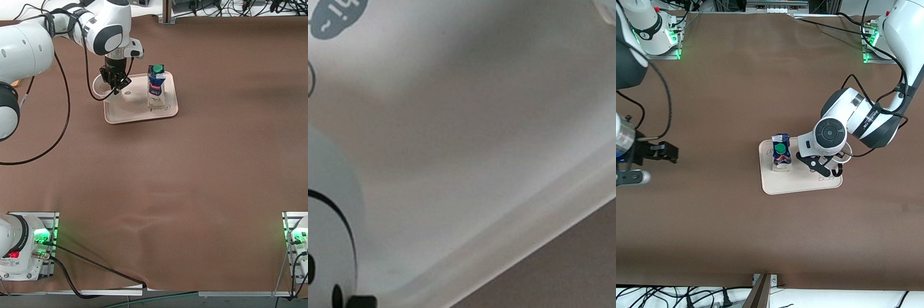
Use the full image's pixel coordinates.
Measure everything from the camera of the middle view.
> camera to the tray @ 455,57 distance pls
The camera is separated from the tray @ 455,57 by 230 millimeters.
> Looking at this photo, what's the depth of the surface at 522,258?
By my estimate, the surface at 522,258 is 271 millimeters from the camera.
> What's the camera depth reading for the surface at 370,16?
The surface at 370,16 appears at a camera distance of 216 millimeters.
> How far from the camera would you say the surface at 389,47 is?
The surface at 389,47 has a depth from the camera of 224 millimeters.
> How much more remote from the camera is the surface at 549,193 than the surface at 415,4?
The surface at 549,193 is farther from the camera than the surface at 415,4 by 50 millimeters.
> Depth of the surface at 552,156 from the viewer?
The surface at 552,156 lies at roughly 259 millimeters from the camera.
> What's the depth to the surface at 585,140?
The distance from the camera to the surface at 585,140 is 258 millimeters.
